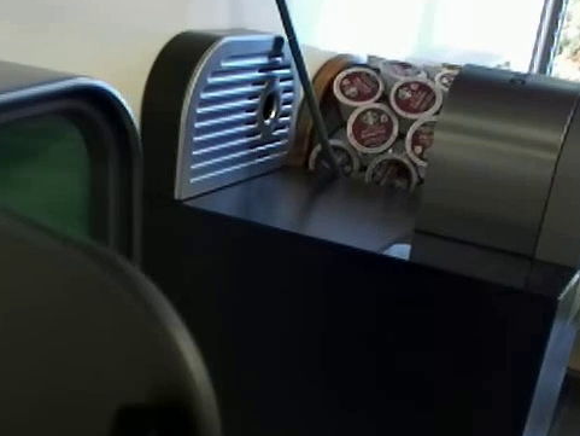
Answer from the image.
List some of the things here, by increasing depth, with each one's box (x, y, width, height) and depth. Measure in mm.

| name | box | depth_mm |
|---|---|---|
| coffee pod | [404, 118, 33, 50] | 829 |
| coffee pod | [388, 77, 53, 45] | 842 |
| coffee pod | [367, 153, 51, 38] | 842 |
| coffee pod | [346, 104, 53, 51] | 848 |
| coffee pod | [332, 65, 51, 42] | 870 |

